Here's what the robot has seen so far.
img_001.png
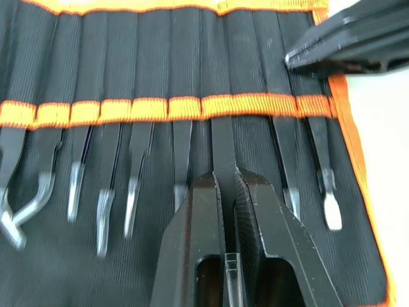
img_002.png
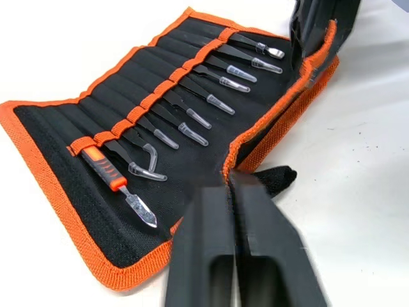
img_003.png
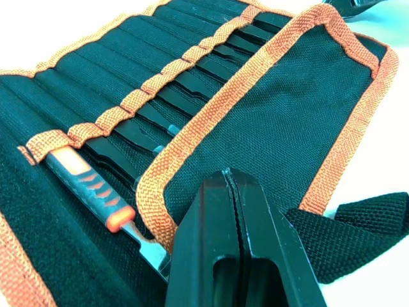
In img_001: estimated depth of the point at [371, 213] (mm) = 107
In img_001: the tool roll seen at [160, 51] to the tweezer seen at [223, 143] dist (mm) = 60
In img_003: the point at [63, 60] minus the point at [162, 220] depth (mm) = 61
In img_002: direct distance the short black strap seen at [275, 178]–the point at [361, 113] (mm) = 73
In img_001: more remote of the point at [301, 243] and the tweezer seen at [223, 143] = tweezer seen at [223, 143]
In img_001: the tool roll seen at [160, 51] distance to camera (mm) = 127
